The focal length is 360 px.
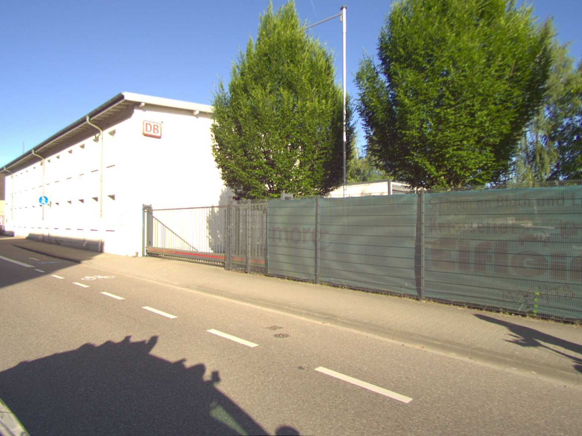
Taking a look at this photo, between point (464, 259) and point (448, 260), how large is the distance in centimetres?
27

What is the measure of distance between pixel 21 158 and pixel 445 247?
107 feet

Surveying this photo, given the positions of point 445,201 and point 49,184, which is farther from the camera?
point 49,184

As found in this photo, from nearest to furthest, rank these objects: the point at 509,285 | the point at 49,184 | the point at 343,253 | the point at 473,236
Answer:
the point at 509,285, the point at 473,236, the point at 343,253, the point at 49,184

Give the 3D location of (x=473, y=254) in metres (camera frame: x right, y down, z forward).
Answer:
(3.14, 0.62, 6.43)

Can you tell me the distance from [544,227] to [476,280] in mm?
1327

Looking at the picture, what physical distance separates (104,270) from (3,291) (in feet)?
15.0

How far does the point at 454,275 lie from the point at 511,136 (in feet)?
10.5

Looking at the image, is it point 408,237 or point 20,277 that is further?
point 20,277

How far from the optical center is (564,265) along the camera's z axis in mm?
5622

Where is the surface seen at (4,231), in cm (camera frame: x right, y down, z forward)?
(-2899, 130, 3548)

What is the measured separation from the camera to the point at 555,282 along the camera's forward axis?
5655mm

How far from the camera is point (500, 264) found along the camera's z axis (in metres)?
6.15

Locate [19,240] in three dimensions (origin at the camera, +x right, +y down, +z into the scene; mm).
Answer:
(-21663, 1757, 27962)

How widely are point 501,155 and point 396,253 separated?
2.73m

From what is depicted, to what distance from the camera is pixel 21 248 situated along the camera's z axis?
843 inches

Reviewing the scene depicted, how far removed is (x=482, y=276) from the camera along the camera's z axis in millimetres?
6354

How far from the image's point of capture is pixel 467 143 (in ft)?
22.6

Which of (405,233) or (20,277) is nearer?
(405,233)

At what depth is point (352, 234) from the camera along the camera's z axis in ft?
26.4

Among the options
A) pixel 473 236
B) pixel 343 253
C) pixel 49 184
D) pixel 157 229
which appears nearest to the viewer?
pixel 473 236

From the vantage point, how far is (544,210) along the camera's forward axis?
5.74 meters

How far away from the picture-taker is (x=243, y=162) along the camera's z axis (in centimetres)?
988
